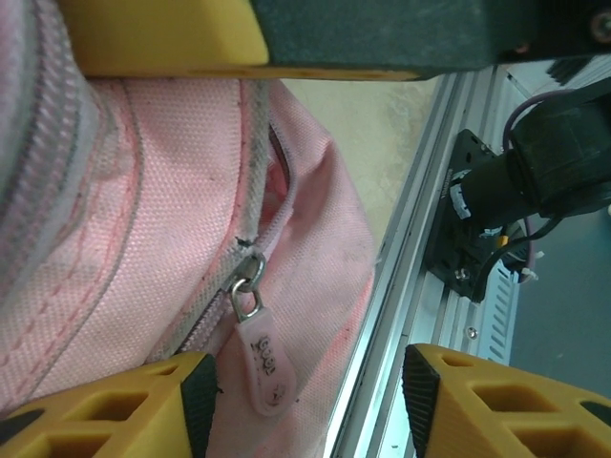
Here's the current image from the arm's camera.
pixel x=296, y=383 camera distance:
0.110 m.
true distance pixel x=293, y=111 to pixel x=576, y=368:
0.435 m.
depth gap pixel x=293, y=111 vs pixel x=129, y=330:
0.039 m.
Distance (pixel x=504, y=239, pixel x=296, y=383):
0.354 m.
